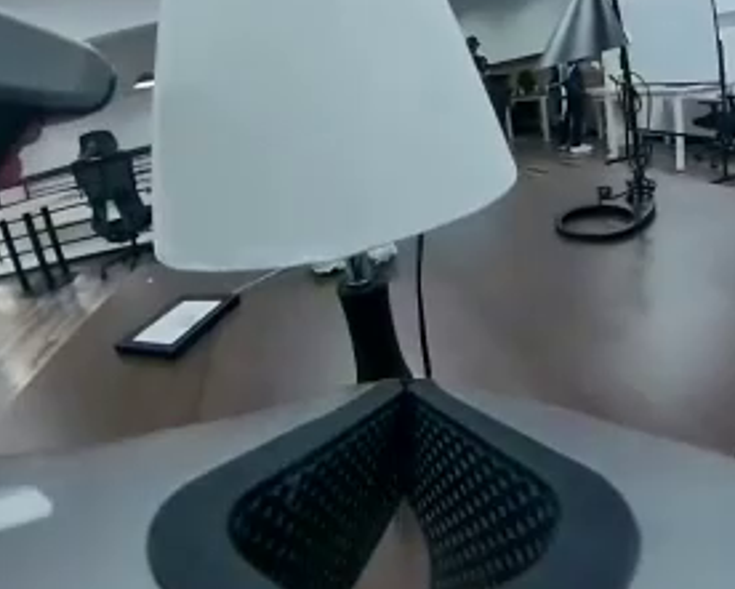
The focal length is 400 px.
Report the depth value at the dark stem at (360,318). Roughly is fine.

27 cm

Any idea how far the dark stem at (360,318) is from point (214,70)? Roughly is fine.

17 cm

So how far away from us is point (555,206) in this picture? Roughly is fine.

69 cm

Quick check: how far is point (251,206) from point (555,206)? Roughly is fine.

68 cm

